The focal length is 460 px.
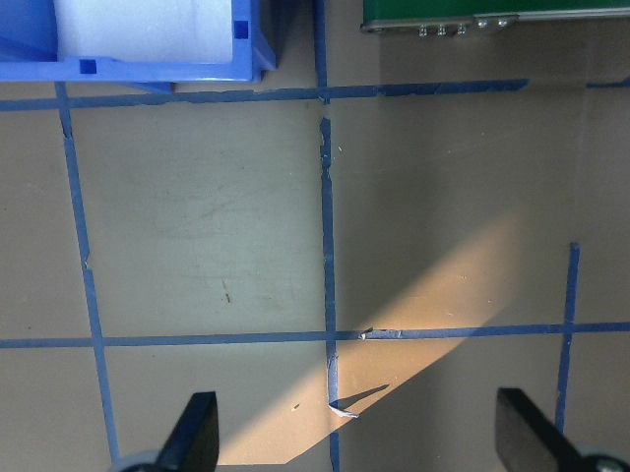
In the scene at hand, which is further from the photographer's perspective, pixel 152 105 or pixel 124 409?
pixel 124 409

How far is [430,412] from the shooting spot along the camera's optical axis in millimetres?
489

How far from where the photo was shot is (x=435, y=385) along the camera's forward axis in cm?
48.2

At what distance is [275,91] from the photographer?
1.365ft

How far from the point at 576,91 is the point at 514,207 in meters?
0.12

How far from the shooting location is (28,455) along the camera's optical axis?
508 millimetres

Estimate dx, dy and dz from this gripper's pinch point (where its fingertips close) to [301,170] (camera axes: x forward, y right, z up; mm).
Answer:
(272, -28, 121)

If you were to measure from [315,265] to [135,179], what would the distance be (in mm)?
192

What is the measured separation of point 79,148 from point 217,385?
0.27m

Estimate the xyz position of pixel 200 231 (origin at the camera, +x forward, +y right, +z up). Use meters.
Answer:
(0.447, -0.115, 0.006)

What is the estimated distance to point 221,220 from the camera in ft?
1.46

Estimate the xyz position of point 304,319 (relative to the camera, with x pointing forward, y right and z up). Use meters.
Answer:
(0.466, -0.013, -0.083)

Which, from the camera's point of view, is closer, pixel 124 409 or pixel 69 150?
pixel 69 150

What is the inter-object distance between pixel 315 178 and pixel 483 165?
15.9 centimetres

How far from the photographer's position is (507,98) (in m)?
0.41

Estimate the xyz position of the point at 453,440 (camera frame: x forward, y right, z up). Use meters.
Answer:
(0.496, 0.147, -0.220)

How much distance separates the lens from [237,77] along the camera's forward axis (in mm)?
276

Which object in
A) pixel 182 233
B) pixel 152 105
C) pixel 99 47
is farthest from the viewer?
pixel 182 233

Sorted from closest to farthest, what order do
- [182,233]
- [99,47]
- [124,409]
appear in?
[99,47]
[182,233]
[124,409]

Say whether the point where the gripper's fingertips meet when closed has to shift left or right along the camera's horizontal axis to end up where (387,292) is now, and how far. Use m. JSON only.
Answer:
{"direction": "right", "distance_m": 0.058}

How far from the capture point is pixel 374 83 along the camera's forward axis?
41.3 centimetres

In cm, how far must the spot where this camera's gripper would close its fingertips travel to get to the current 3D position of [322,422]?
36.2

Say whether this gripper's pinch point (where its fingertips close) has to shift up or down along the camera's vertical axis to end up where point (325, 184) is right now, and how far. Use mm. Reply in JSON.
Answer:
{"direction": "up", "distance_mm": 108}

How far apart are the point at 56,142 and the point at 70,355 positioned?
22.0cm

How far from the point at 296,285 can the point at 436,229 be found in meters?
0.15

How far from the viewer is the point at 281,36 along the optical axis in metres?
0.41
